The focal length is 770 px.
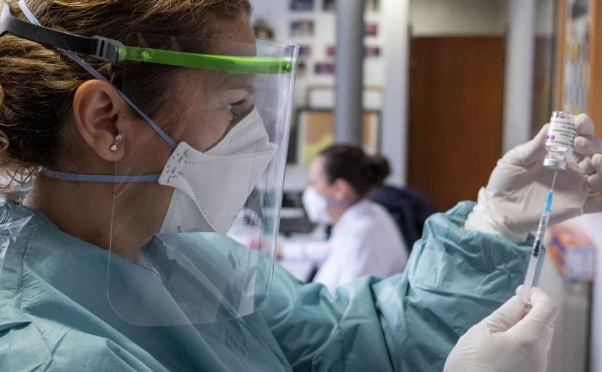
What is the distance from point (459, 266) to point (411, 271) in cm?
10

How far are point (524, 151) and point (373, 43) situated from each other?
18.7 feet

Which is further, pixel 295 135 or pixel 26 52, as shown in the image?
pixel 295 135

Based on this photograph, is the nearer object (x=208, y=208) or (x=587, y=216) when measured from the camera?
(x=208, y=208)

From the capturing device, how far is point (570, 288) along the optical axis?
290 centimetres

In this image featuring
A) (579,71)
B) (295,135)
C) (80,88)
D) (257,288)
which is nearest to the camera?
(80,88)

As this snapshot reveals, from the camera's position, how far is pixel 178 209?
1067 millimetres

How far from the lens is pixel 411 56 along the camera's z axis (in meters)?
7.94

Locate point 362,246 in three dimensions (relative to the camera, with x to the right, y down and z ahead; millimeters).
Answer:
(242, 238, 3035)

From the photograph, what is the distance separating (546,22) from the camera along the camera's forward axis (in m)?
4.13

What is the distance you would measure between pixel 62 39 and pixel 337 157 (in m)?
2.36

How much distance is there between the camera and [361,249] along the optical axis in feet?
9.95

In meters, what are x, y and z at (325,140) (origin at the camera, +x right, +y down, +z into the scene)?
(0.21, -0.39, 6.65)

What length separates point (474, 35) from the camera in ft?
26.6

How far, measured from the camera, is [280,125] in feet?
3.70

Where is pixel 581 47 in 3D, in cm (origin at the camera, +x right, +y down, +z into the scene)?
(108, -53, 295)

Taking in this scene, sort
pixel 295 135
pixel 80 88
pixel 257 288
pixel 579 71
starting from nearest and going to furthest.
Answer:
pixel 80 88, pixel 257 288, pixel 579 71, pixel 295 135

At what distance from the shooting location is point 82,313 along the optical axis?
91cm

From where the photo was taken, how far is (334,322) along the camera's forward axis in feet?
4.34

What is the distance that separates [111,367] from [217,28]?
0.45 m

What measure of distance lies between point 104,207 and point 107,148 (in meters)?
0.09

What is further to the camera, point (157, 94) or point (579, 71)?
point (579, 71)

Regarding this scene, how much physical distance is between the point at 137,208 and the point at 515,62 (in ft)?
18.7
